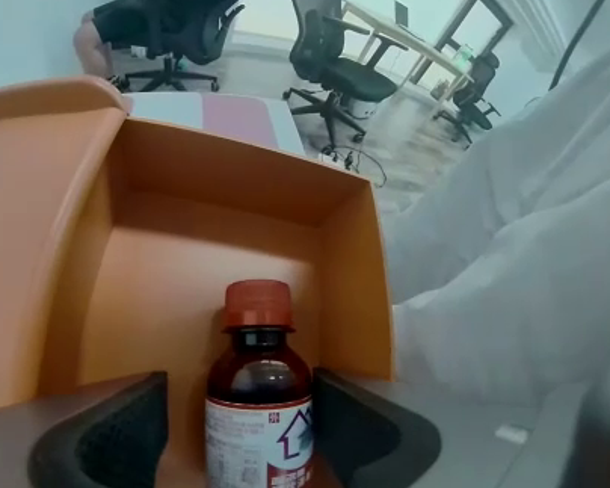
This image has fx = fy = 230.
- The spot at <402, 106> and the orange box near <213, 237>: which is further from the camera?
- The spot at <402, 106> sits farther back.
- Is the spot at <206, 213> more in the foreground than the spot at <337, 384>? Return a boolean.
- false
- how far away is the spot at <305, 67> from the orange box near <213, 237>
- Just about 144.2cm.
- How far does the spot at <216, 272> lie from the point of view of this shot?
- I'd estimate 12.3cm.
